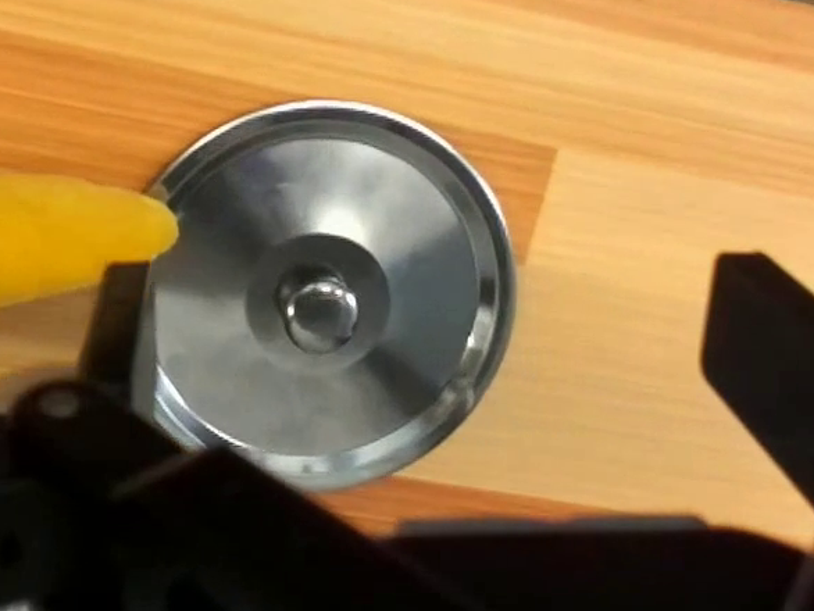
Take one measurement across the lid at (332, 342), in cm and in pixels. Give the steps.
True size ≈ 9.9 cm
Edges: (332, 102), (332, 489)
Apparent size = 489 − 102 = 387 px
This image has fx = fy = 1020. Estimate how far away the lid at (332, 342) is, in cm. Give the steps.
Distance = focal length × true size / apparent size = 1020 × 9.9 / 387 = 26.1 cm
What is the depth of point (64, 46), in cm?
23.6
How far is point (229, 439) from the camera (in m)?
0.255
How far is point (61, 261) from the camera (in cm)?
21.7
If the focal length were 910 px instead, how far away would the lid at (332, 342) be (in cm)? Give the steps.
Distance = focal length × true size / apparent size = 910 × 9.9 / 387 = 23.3 cm
